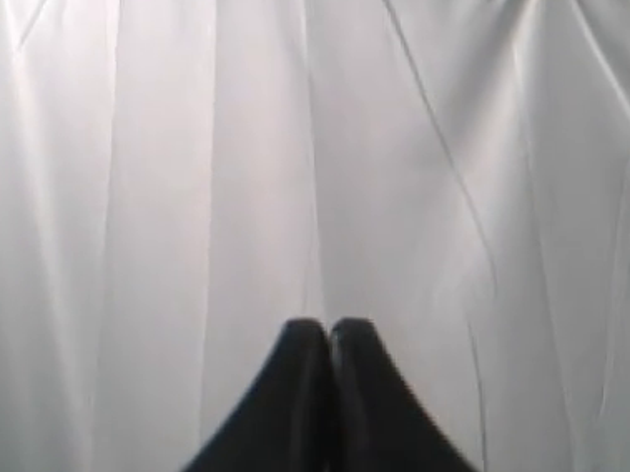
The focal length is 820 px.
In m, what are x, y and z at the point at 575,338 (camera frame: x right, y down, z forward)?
(0.266, 0.103, 0.850)

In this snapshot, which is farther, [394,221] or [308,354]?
[394,221]

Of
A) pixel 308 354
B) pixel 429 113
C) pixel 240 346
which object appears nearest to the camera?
pixel 308 354

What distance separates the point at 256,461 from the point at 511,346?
31.47 inches

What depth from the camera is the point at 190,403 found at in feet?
2.751

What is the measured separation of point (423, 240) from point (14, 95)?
48.3 cm

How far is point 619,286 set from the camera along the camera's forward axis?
86.5 cm

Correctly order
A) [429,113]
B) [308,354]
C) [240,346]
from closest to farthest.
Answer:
[308,354], [240,346], [429,113]

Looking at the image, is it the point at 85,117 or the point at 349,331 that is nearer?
the point at 349,331

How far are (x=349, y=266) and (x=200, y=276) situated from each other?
0.157m

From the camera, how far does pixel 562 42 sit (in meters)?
0.945

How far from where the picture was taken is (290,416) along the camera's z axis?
8.9 centimetres

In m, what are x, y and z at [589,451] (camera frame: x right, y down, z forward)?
(0.267, 0.208, 0.825)

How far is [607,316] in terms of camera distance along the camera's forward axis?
857mm

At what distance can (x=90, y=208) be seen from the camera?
34.73 inches

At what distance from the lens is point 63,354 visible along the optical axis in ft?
2.783

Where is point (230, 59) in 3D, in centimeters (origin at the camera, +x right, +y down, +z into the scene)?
(-9.8, -20.4, 93.2)

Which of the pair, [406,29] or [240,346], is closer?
[240,346]

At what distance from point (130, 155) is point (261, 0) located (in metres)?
0.245

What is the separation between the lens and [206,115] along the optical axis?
2.984 feet

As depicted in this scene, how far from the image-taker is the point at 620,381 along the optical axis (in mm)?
841

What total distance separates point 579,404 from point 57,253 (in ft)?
1.817
